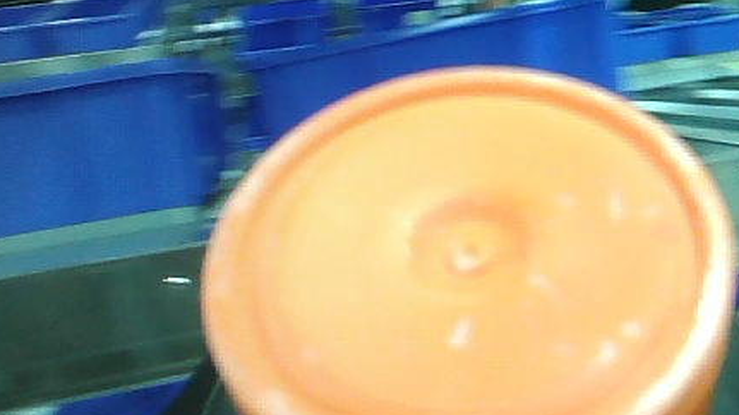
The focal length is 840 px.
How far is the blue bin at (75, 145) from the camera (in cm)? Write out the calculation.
Actual size ≈ 14.9 cm
Opposite edges: (65, 75), (86, 222)
Size in the image = √((86 − 65)² + (222 − 75)²) = 148 px
Depth = focal length × actual size / size in the image = 840 × 14.9 / 148 = 84.6 cm
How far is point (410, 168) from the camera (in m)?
0.09
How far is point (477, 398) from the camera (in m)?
0.07
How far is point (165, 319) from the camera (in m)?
0.70
